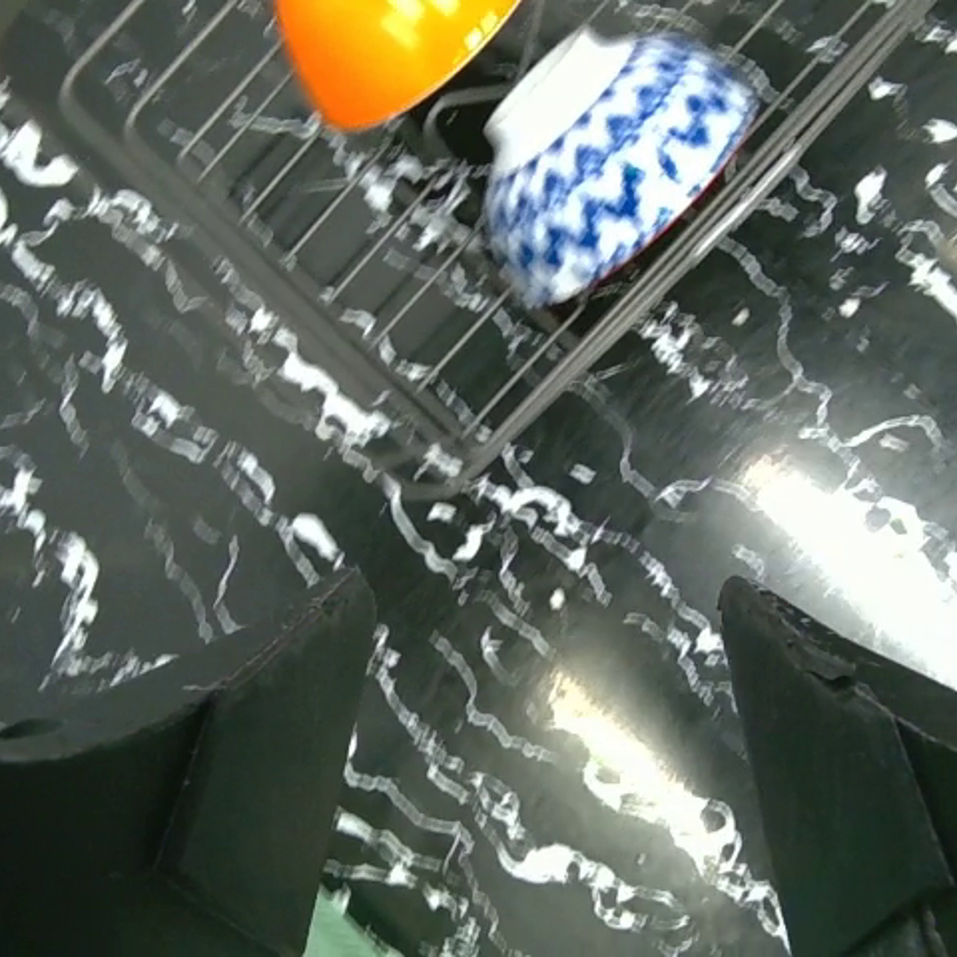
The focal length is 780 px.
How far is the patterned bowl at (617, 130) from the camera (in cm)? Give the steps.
Actual size ≈ 10.2 cm
Edges: (495, 252), (701, 46)
Apparent size = √((701 − 495)² + (252 − 46)²) = 291 px
Distance from the camera = focal length × actual size ÷ apparent size = 780 × 10.2 ÷ 291 = 27.3 cm
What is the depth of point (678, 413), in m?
0.360
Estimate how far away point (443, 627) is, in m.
0.367
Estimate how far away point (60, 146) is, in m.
0.401
